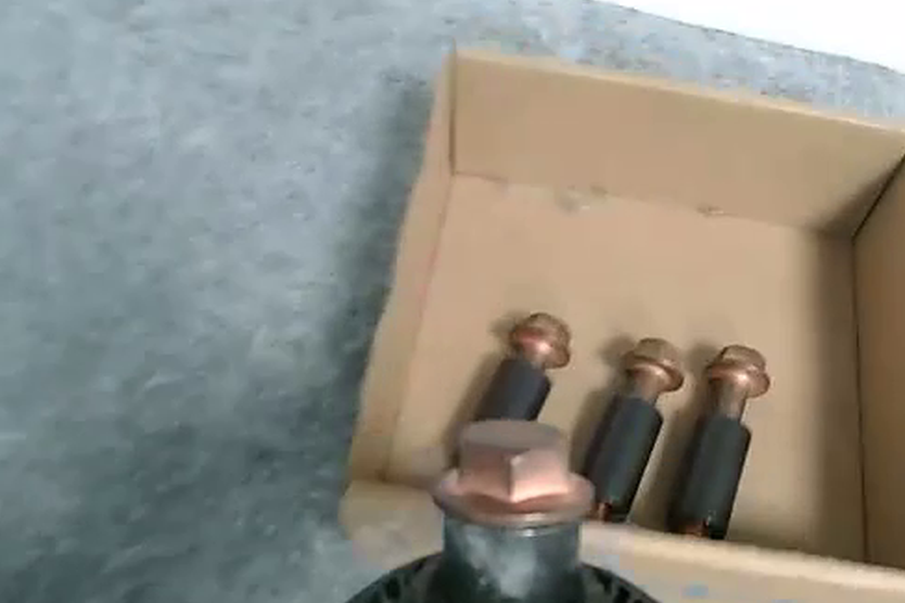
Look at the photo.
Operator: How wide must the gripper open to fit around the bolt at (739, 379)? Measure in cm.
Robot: Around 2.0 cm across.
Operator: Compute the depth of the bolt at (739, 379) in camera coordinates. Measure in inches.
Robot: It's roughly 10.1 in from the lens.
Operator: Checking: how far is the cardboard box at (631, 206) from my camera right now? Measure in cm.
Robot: Roughly 30.2 cm.
